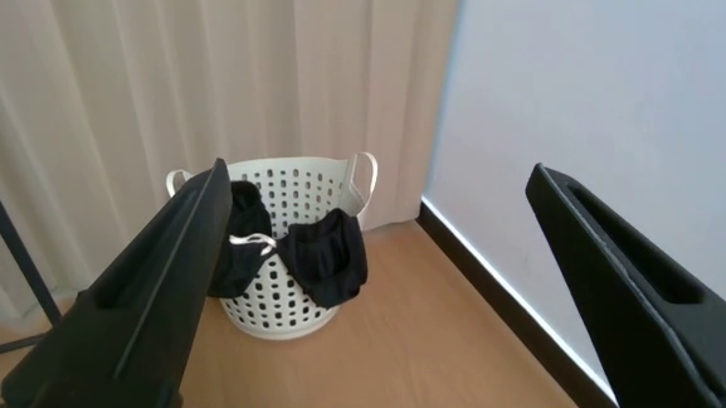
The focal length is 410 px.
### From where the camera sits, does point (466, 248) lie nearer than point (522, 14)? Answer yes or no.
no

